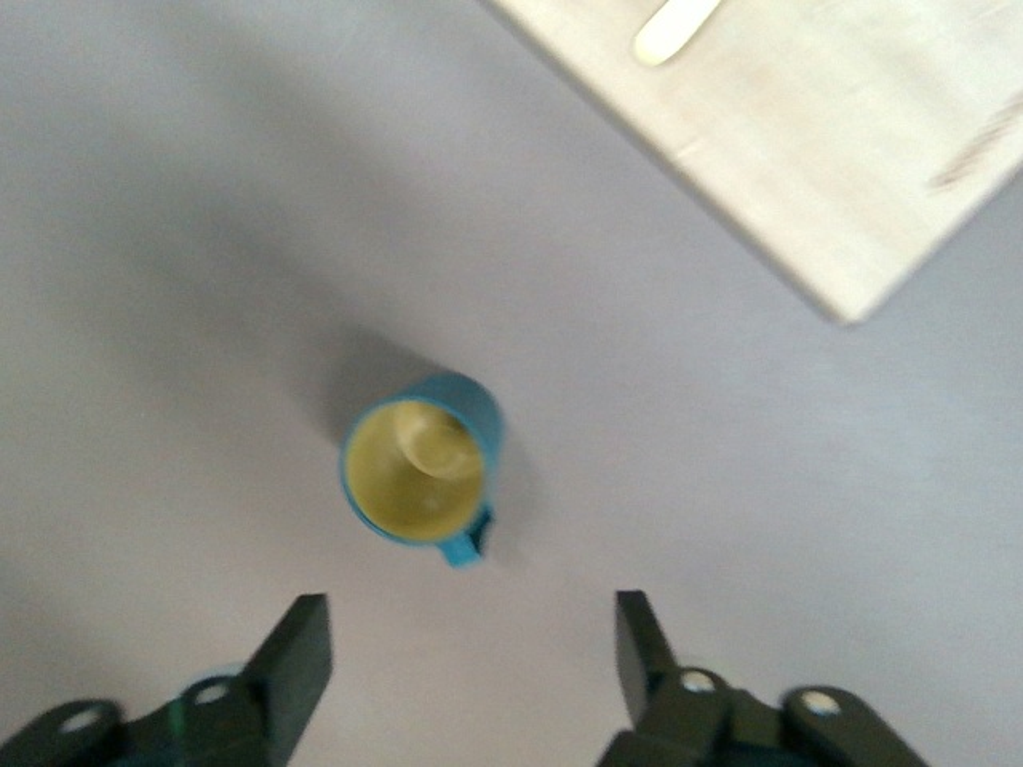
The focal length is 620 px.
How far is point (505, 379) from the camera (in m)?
0.404
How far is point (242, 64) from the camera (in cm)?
37.9
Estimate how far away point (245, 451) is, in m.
0.423
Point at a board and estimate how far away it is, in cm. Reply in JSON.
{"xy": [847, 128], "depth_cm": 34.7}
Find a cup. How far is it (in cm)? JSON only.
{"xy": [421, 451], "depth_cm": 40.5}
